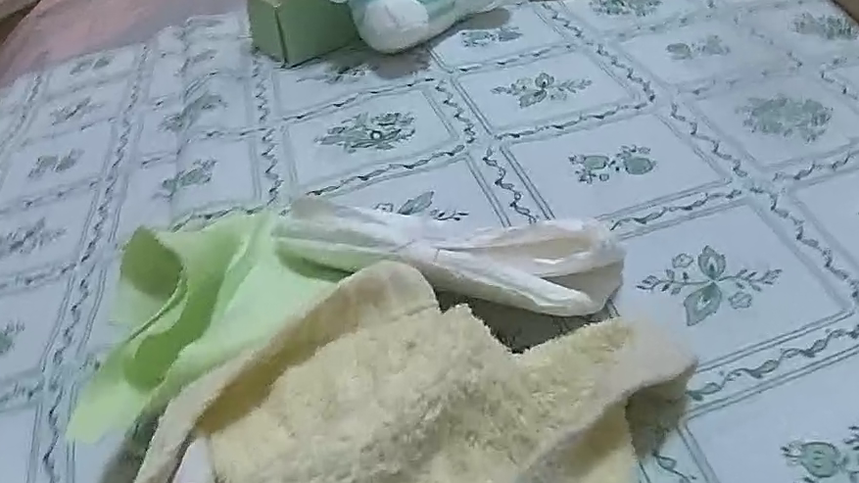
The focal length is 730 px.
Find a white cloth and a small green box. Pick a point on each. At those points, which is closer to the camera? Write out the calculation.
White cloth: at (552, 268), depth ≈ 22.3 cm
Small green box: at (297, 24), depth ≈ 45.1 cm
Depths: 22.3 < 45.1
Answer: white cloth
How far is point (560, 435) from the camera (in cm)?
16.9
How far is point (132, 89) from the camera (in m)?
0.50
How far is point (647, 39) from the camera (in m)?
0.40
